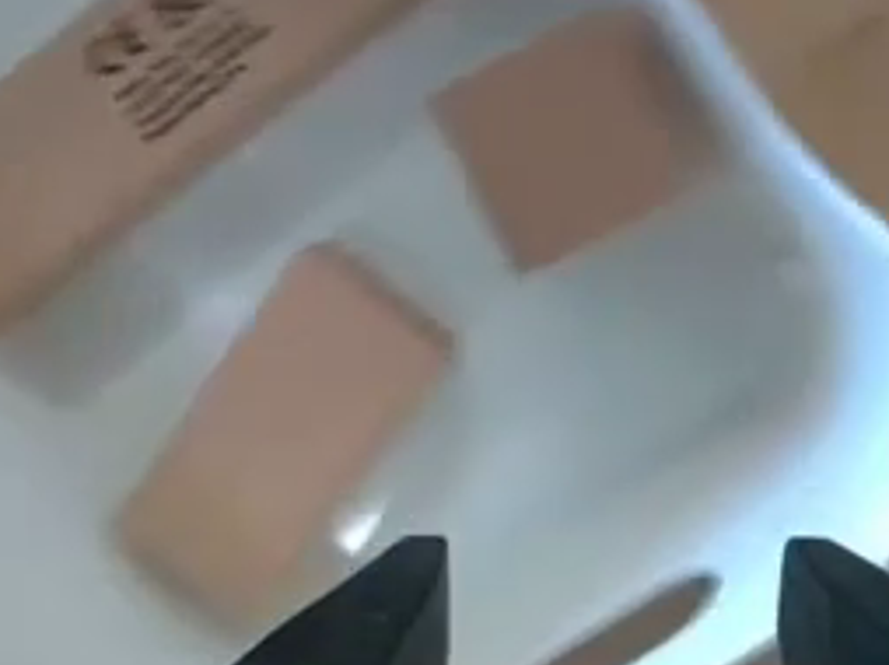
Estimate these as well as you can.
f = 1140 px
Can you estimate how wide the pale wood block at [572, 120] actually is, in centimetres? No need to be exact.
about 3 cm
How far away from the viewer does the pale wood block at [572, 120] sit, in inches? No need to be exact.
about 7 in
